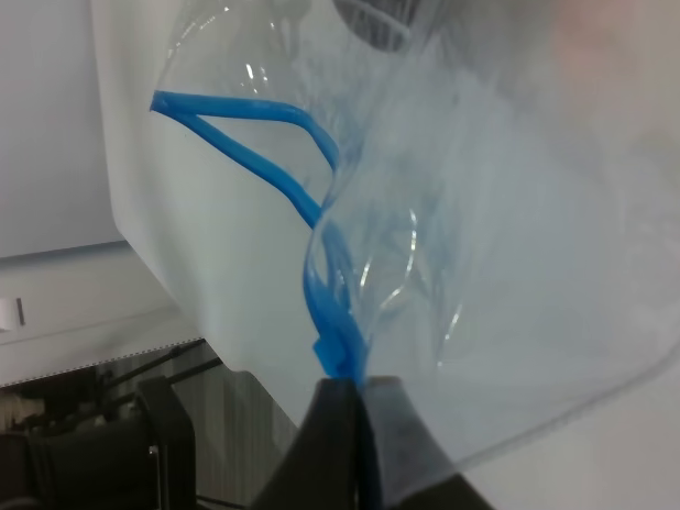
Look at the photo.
Q1. For this image, determine the depth of the point at x=139, y=146. I need it in m.
A1. About 0.696m from the camera.

Q2. What is the distance between the camera and the point at x=647, y=170? I need it in m.
A2. 0.207m.

Q3. how far away is the point at x=307, y=439 from the point at x=139, y=146
I need it in m.
A3. I get 0.650m.

Q4. At what distance from the camera does the point at x=307, y=439 appear? I need it in m.
A4. Somewhere near 0.094m.

Q5. Could you figure out which of the point at x=628, y=275 and the point at x=79, y=22 is farther away?
A5. The point at x=79, y=22.

Q6. How far into the scene is the point at x=289, y=395, counting from the camera? I need it in m.
A6. Maybe 0.470m.

